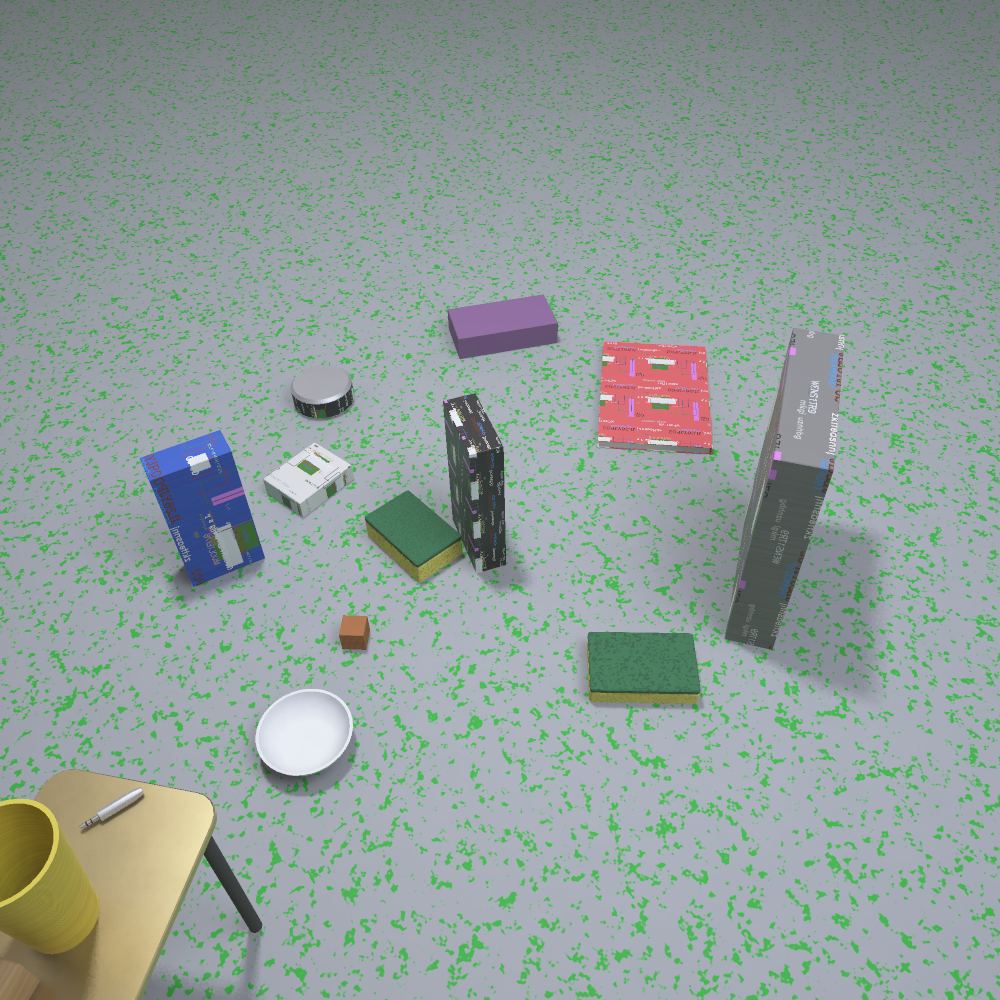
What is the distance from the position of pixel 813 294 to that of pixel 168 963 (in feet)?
4.145

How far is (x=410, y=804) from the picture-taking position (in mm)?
883

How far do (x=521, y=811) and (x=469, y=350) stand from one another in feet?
2.325

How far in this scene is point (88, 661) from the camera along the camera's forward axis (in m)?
1.004

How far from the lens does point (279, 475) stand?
1.162m

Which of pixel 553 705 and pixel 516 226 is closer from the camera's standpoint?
pixel 553 705

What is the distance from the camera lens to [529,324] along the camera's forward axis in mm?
1356

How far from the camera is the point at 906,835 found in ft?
2.798

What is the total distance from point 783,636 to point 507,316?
2.080ft

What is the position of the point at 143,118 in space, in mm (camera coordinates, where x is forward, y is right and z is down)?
(1961, -762, -816)

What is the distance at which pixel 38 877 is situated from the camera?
52.7cm

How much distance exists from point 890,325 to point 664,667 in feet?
2.485

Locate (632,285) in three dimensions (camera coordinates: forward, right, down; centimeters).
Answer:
(148.9, 21.5, -34.8)

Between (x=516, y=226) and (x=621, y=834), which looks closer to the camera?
(x=621, y=834)

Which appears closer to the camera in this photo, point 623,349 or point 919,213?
point 623,349

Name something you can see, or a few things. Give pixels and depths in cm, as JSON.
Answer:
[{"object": "cube", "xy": [354, 632], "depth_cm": 99.1}, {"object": "box", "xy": [476, 481], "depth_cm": 97.0}]

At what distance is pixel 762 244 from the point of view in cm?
156.7

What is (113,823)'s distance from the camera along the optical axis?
656 mm
